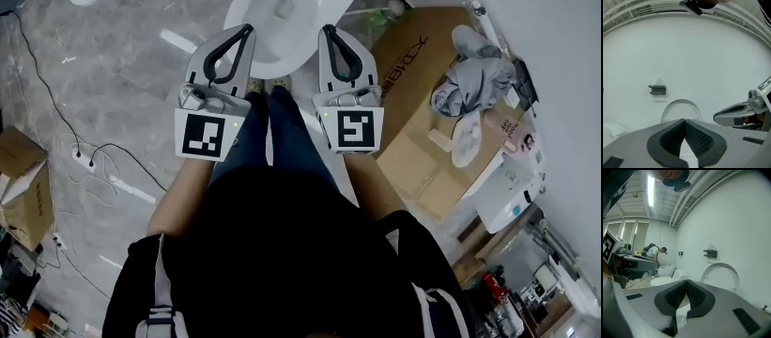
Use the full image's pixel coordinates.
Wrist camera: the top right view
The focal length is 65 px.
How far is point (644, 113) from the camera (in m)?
0.718
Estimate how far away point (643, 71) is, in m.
0.764
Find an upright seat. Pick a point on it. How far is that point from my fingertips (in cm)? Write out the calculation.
Where the fingertips would meet: at (688, 118), depth ≈ 11.0 cm
Upright seat: at (681, 108), depth ≈ 56.6 cm
Forward = object depth - fingertip depth = 56.6 - 11.0 = 45.6 cm
Right of the fingertips ≈ -2.9 cm
Down from the fingertips ≈ 12.5 cm
Total distance = sqrt(forward^2 + right^2 + down^2) = sqrt(45.6^2 + (-2.9)^2 + 12.5^2) = 47.4 cm
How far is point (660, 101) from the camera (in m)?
0.744
